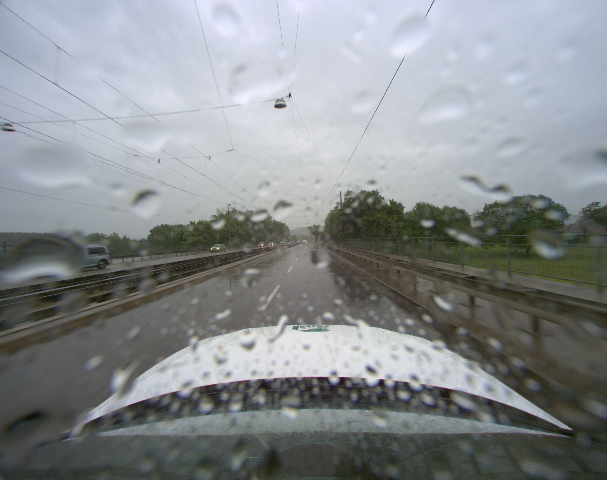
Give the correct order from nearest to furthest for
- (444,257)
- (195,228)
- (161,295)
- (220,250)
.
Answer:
(161,295)
(444,257)
(220,250)
(195,228)

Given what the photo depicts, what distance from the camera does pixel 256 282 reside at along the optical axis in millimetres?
8360

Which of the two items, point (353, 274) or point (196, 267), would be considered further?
point (196, 267)

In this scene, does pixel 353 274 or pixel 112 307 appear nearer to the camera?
pixel 112 307

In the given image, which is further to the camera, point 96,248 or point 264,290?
point 96,248

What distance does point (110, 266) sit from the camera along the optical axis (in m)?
17.3

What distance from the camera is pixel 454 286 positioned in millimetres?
4760

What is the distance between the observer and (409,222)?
121 feet

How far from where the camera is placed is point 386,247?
19929mm

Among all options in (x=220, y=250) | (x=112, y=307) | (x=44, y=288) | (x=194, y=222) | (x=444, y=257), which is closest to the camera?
(x=112, y=307)

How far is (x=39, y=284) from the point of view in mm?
8515

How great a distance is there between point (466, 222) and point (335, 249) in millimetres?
48463

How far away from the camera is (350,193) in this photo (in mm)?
42240

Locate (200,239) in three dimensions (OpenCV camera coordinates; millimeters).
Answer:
(-26621, 255, 56252)

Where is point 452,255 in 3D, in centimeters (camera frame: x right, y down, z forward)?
(686, 80, 1081)

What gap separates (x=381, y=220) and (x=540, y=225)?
39518mm

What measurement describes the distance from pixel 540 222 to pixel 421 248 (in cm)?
5603

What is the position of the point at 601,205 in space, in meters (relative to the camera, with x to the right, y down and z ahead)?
(87.45, -9.63, 67.53)

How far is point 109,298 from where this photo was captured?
243 inches

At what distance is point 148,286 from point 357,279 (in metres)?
7.26

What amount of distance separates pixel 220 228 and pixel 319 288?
63.3m

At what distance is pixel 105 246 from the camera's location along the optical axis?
1723 centimetres

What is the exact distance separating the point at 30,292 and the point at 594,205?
11372cm
